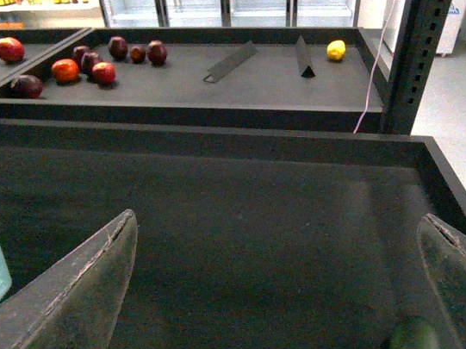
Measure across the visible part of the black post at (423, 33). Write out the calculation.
Physical size ~ 7.5 cm
Opposite edges: (400, 26), (439, 38)
Apparent size = sqrt((439 - 400)**2 + (38 - 26)**2) = 41 px
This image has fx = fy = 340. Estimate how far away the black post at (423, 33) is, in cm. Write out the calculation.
Distance from the camera = focal length * physical size / apparent size = 340 * 7.5 / 41 = 62.2 cm
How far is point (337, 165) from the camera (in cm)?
78.5
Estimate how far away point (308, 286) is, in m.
0.530
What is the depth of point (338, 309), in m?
0.497
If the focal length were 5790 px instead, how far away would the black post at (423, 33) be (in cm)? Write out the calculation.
Distance from the camera = focal length * physical size / apparent size = 5790 * 7.5 / 41 = 1059.1 cm
